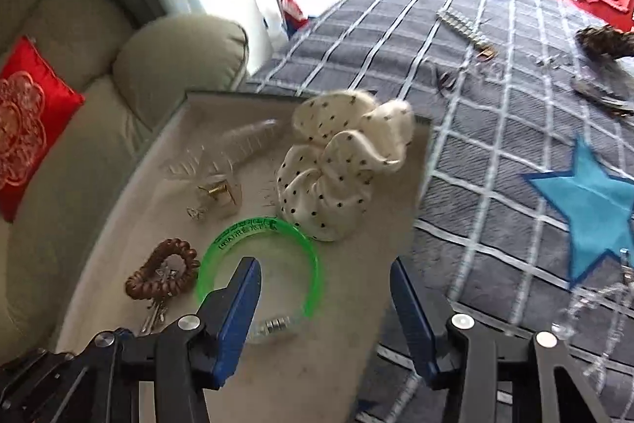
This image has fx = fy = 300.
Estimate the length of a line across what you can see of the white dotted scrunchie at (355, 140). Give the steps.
True span ~ 8.9 cm
Opposite edges: (321, 239), (361, 91)
Span in the image = sqrt((361 - 321)**2 + (239 - 91)**2) = 153 px
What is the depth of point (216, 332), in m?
0.074
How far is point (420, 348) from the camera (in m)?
0.076
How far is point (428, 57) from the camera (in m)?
0.252
